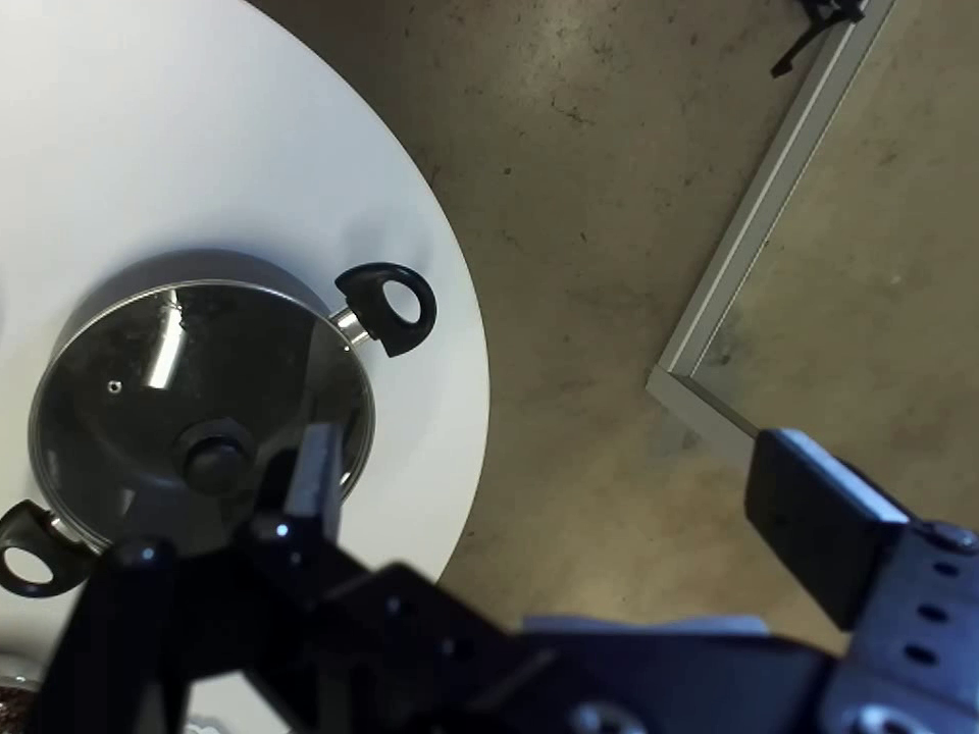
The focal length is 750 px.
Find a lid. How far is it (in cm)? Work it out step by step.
Position in the image: (190, 383)
Endpoints: (39, 481), (350, 346)
Size in pixels = √((350 - 39)² + (481 - 346)²) = 339 px
Actual size ≈ 24.1 cm
Depth = focal length · actual size / size in pixels = 750 · 24.1 / 339 = 53.3 cm
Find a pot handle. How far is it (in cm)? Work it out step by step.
Position in the image: (362, 281)
Endpoints: (360, 324), (422, 277)
Size in pixels = √((422 - 360)² + (324 - 277)²) = 78 px
Actual size ≈ 5.7 cm
Depth = focal length · actual size / size in pixels = 750 · 5.7 / 78 = 54.8 cm
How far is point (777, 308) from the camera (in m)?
1.76
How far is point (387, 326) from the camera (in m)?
0.55
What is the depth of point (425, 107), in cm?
139.5
